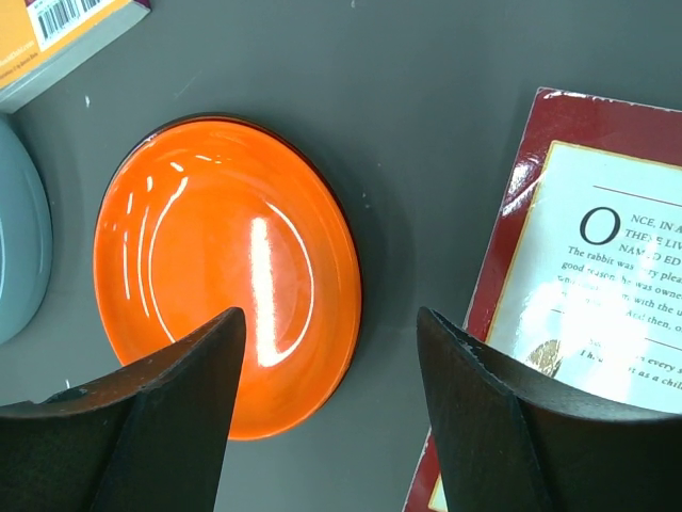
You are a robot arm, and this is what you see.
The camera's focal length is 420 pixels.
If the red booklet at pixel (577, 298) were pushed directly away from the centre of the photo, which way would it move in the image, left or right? right
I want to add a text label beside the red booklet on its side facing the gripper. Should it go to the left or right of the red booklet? left
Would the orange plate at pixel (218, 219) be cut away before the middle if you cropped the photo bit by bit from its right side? no
